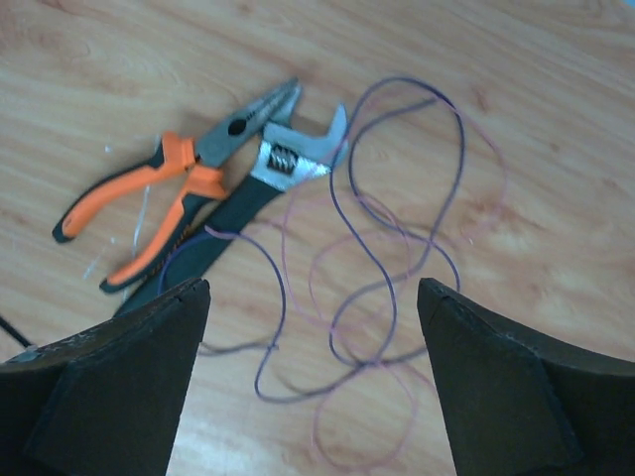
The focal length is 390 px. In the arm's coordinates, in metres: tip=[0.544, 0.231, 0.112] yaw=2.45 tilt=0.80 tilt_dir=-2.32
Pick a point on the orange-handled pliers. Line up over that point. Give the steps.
Orange-handled pliers: at (199, 158)
Where the gripper would land: (296, 257)
Error right in the picture ≈ -0.053 m
Error up in the picture ≈ 0.058 m
Picture right, in the arm's axes = (cos(yaw), sin(yaw)) = (cos(2.45), sin(2.45)) = (-0.770, 0.638)
Picture up, in the arm's axes = (-sin(yaw), cos(yaw)) = (-0.638, -0.770)
Move = error right × picture right + error up × picture up = -0.053 × (-0.770, 0.638) + 0.058 × (-0.638, -0.770) = (0.004, -0.078) m
Goal = tip + move = (0.544, 0.231) + (0.004, -0.078) = (0.548, 0.153) m
Length of the move = √(0.004² + (-0.078)²) = 0.078 m
Lined up already (within 0.02 m)? 0.078 ≥ 0.02, so no
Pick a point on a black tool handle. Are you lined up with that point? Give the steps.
Black tool handle: at (201, 248)
Where the gripper would land: (296, 257)
Error right in the picture ≈ -0.055 m
Error up in the picture ≈ 0.007 m
Picture right, in the arm's axes = (cos(yaw), sin(yaw)) = (cos(2.45), sin(2.45)) = (-0.770, 0.638)
Picture up, in the arm's axes = (-sin(yaw), cos(yaw)) = (-0.638, -0.770)
Move = error right × picture right + error up × picture up = -0.055 × (-0.770, 0.638) + 0.007 × (-0.638, -0.770) = (0.038, -0.040) m
Goal = tip + move = (0.544, 0.231) + (0.038, -0.040) = (0.582, 0.191) m
Length of the move = √(0.038² + (-0.040)²) = 0.055 m
Lined up (within 0.02 m)? 0.055 ≥ 0.02, so no
